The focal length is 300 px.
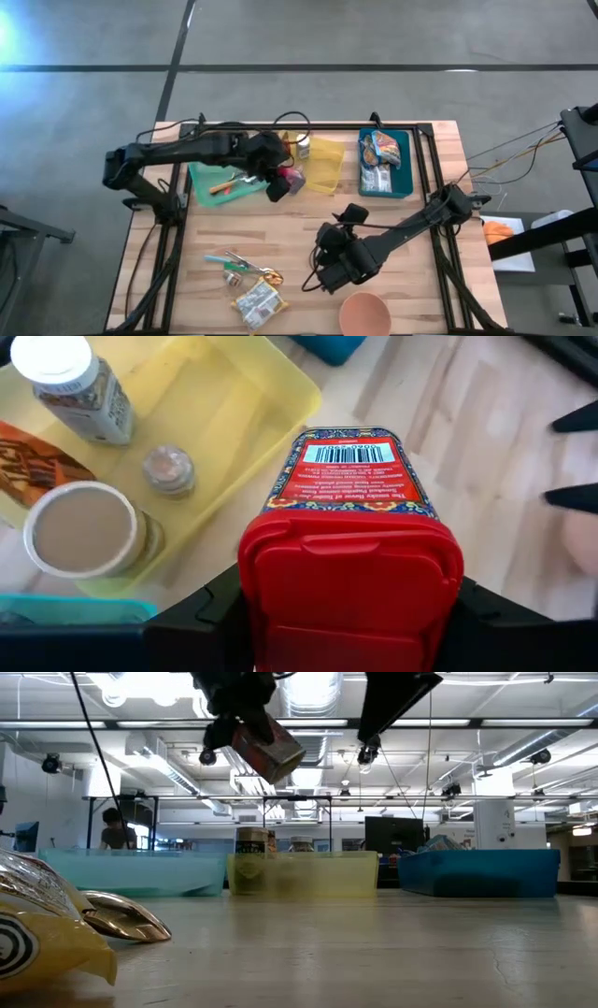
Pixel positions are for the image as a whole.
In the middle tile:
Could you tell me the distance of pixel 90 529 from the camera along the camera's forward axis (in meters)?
0.179

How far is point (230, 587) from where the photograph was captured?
0.242ft

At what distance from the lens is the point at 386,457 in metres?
0.093

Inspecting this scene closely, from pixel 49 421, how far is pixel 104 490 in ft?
0.568

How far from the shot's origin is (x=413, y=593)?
0.203 feet

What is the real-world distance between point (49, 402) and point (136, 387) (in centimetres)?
11.0

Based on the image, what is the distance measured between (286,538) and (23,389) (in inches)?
14.08

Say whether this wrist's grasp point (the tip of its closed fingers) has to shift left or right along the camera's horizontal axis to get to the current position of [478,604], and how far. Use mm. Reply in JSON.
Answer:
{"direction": "right", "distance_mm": 28}

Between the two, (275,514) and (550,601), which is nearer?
(275,514)

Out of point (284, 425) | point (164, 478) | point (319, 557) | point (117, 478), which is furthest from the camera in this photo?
point (284, 425)

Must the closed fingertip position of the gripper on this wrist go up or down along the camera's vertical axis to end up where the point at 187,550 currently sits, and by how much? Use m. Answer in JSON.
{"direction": "down", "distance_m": 0.023}

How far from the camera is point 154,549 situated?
235mm

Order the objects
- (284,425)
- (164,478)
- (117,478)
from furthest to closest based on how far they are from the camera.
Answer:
(284,425) > (117,478) > (164,478)

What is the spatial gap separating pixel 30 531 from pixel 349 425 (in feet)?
1.016

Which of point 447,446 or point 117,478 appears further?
point 447,446

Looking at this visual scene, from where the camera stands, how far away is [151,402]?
1.027 feet

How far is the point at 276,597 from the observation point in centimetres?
6.6

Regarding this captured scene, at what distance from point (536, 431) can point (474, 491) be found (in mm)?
157

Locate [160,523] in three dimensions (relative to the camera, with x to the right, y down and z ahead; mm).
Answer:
(-136, 16, 293)

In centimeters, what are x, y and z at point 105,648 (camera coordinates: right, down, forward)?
(-2.3, 1.7, 3.6)

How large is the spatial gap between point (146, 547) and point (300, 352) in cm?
28.7

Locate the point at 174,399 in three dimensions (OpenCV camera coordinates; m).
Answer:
(-0.135, -0.114, 0.320)

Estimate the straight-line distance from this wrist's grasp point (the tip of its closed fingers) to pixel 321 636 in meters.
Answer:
0.042

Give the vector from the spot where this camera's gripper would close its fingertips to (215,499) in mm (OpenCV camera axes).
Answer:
(-98, -26, 200)

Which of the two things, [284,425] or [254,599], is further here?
[284,425]

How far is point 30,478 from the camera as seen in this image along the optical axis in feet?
0.721

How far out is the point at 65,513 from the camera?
0.579ft
